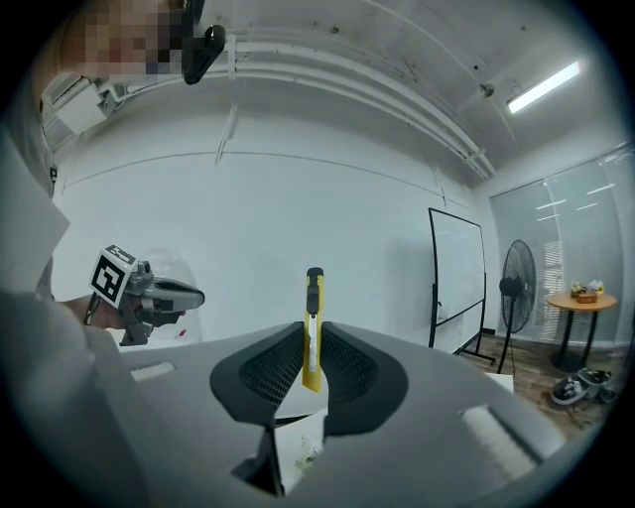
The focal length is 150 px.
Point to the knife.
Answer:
(314, 318)

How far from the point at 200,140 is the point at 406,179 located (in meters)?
1.950

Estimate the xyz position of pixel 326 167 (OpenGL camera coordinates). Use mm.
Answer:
(80, 679, -1112)

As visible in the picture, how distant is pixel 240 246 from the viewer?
0.879 metres

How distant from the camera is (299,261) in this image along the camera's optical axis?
38.01 inches

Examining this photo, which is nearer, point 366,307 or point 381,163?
point 366,307

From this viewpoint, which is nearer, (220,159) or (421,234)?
(220,159)

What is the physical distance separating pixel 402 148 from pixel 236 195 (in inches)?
74.07

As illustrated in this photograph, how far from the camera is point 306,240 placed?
994mm

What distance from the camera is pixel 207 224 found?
0.834 m

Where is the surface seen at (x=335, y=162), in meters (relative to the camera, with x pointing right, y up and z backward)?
(0.158, 0.749, -1.143)

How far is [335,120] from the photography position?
1.248 metres

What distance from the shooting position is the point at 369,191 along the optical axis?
119.1 cm

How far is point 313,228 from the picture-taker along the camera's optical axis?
1.017 m

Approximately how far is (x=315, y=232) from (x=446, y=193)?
1959 mm

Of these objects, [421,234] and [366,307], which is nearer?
[366,307]

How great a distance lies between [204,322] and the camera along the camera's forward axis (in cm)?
75.5

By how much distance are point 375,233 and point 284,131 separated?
1166 millimetres
